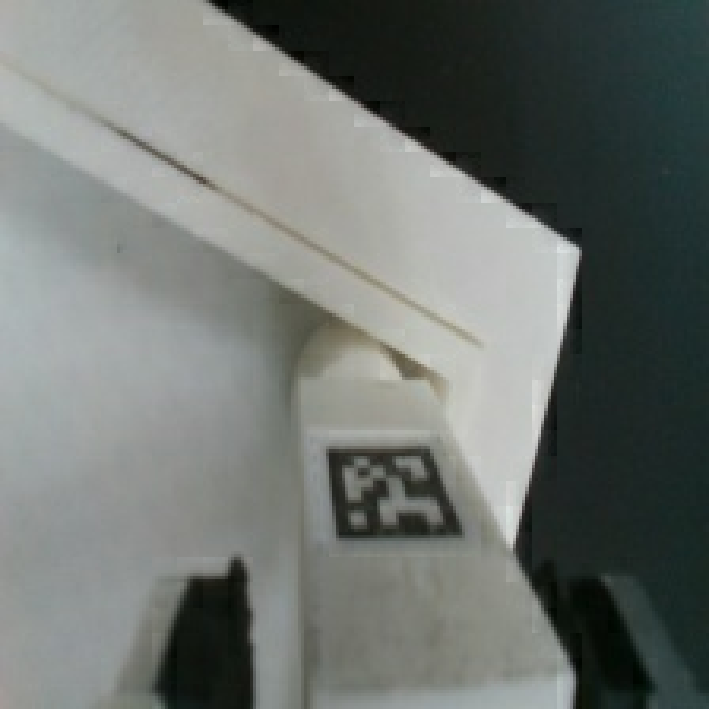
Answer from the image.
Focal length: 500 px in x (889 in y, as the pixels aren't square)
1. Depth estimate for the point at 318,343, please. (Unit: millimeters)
140
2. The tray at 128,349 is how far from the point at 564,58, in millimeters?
135
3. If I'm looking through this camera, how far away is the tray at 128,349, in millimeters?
140
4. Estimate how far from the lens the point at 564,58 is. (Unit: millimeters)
149
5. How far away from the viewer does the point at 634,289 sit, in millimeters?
162
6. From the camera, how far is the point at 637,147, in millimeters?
156
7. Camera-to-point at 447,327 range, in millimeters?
125
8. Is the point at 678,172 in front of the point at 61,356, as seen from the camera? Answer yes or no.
no
